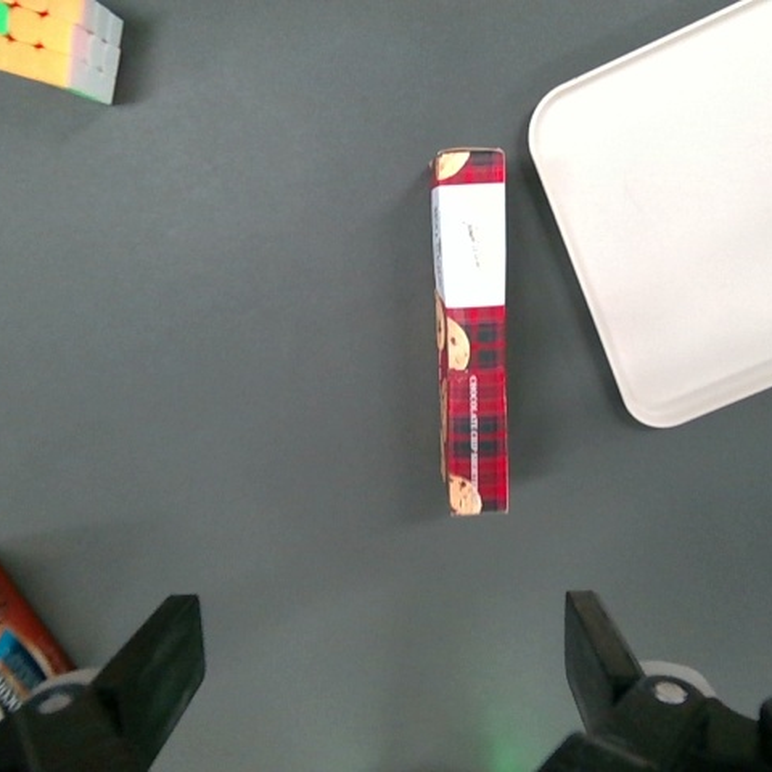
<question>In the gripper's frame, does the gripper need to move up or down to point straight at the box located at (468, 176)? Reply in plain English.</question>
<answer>In the gripper frame, the vertical direction toward the box located at (468, 176) is up.</answer>
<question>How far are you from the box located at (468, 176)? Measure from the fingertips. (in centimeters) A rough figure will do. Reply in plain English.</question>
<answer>The separation between the fingertips and the box located at (468, 176) measures 27 centimeters.</answer>
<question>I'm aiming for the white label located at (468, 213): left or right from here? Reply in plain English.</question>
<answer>The side of the gripper that the white label located at (468, 213) is on is the right.</answer>
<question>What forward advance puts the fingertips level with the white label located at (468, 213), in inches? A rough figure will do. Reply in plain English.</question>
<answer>To be level with the white label located at (468, 213), the gripper must still advance 9 inches.</answer>
